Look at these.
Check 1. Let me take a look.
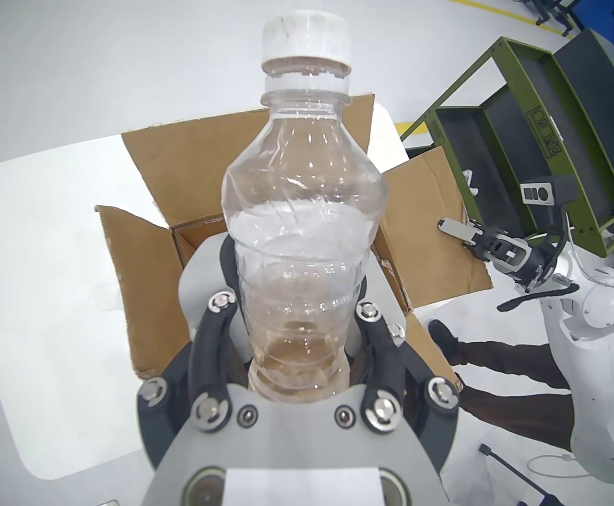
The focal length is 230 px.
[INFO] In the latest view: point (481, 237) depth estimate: 308 millimeters.
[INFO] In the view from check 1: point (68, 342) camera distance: 373 millimeters.
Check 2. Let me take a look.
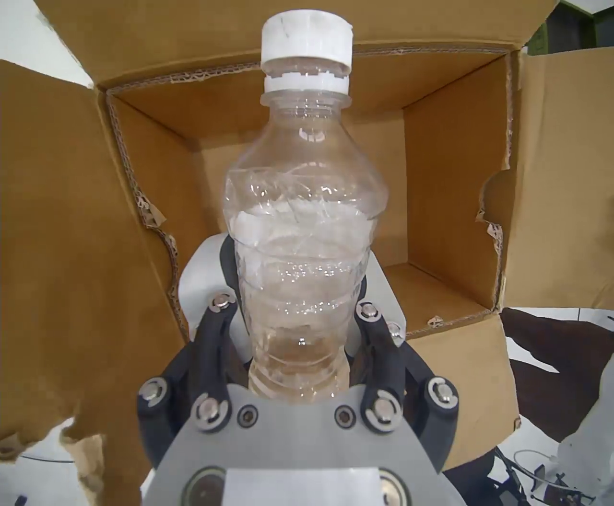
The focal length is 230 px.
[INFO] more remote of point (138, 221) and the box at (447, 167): The box at (447, 167).
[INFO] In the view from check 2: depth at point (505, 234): 207 millimeters.
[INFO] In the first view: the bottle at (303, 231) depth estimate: 74 millimeters.
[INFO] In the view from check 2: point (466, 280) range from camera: 255 millimeters.
